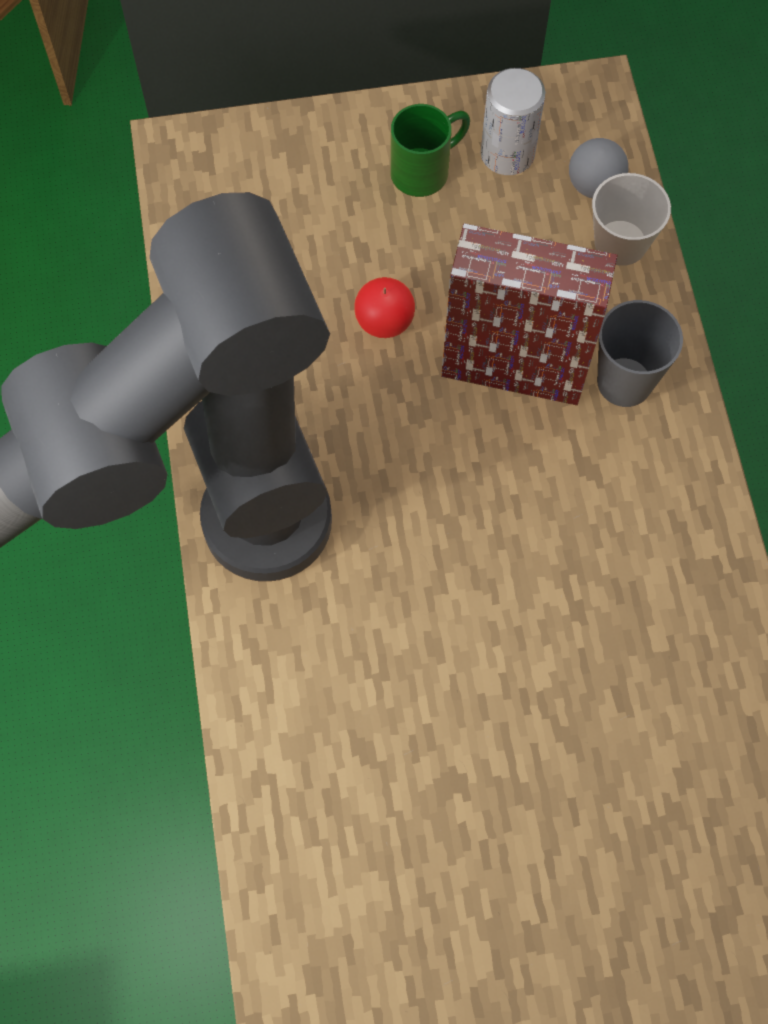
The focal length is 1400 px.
What's the range from the camera to the ball located at (596, 164)?
A. 5.01 metres
B. 1.62 metres
C. 2.85 metres
B
Depth-wise, which is further back, the cup located at (636, 348) or the spot at pixel (207, 316)?
A. the cup located at (636, 348)
B. the spot at pixel (207, 316)
A
For the log: distance between the cup located at (636, 348) and the can located at (512, 121)?
A. 0.45 metres
B. 0.29 metres
C. 0.69 metres
D. 1.06 metres
B
If I drew a straight line from the spot at pixel (504, 377) to the ball located at (596, 164), how long would it be?
A. 1.30 metres
B. 2.79 metres
C. 0.61 metres
D. 0.28 metres
D
Which one is deeper in the image, the can located at (512, 121) or the spot at pixel (282, 951)?
A. the spot at pixel (282, 951)
B. the can located at (512, 121)
B
From the spot at pixel (142, 290), how far is the spot at pixel (207, 316)?
A. 1.43 metres
B. 2.19 metres
C. 3.34 metres
D. 0.94 metres
A
For this image, determine the depth of the spot at pixel (219, 16).
A. 2.07 metres
B. 1.43 metres
A
More than 3 metres between the camera and the spot at pixel (549, 330)?
A. No
B. Yes
A
